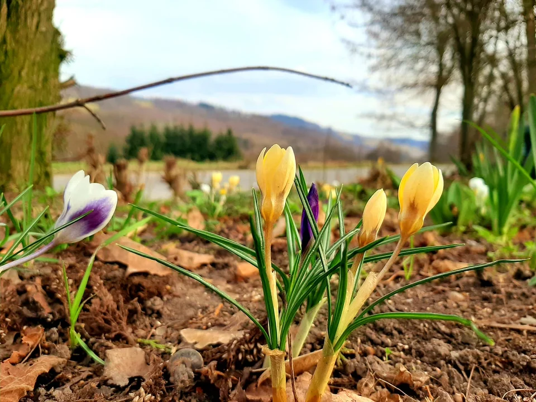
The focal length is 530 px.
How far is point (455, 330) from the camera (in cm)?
34.3
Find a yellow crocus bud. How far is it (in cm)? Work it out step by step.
Pixel: (274, 180)
Edge pixels: (269, 224), (278, 146)
Apparent size = sqrt((278 - 269)**2 + (224 - 146)**2) = 79 px
True size ~ 3.1 cm
Depth = focal length * true size / apparent size = 530 * 3.1 / 79 = 20.8 cm
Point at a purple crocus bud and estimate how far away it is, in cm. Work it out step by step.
Pixel: (81, 205)
Edge pixels: (66, 242), (98, 183)
Apparent size = sqrt((98 - 66)**2 + (242 - 183)**2) = 67 px
True size ~ 3.2 cm
Depth = focal length * true size / apparent size = 530 * 3.2 / 67 = 25.3 cm
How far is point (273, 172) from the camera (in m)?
0.211
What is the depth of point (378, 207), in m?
0.226
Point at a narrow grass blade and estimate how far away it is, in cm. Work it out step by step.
Pixel: (432, 279)
Edge pixels: (357, 317), (523, 259)
Apparent size = sqrt((523 - 357)**2 + (317 - 259)**2) = 176 px
True size ~ 7.4 cm
Depth = focal length * true size / apparent size = 530 * 7.4 / 176 = 22.3 cm
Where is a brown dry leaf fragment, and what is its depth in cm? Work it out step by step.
Pixel: (132, 258)
Edge pixels: (97, 243), (172, 271)
Apparent size = sqrt((172 - 97)**2 + (271 - 243)**2) = 80 px
True size ~ 6.2 cm
Depth = focal length * true size / apparent size = 530 * 6.2 / 80 = 41.1 cm
